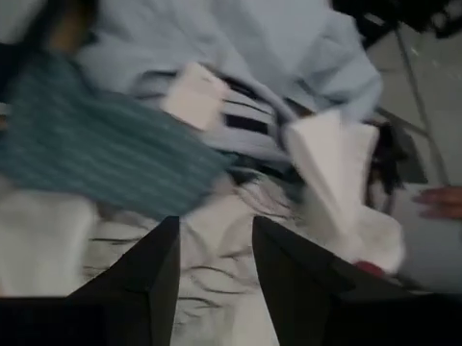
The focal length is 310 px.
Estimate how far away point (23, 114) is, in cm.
17.3
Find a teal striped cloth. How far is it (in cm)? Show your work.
Location: (87, 144)
Endpoints: (10, 105), (191, 209)
Apparent span = sqrt((191 - 10)^2 + (209 - 105)^2) = 209 px
Physical span: about 11.8 cm
Distance from the camera = focal length * physical span / apparent span = 310 * 11.8 / 209 = 17.5 cm
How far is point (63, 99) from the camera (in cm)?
16.9
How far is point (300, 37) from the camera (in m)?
0.319
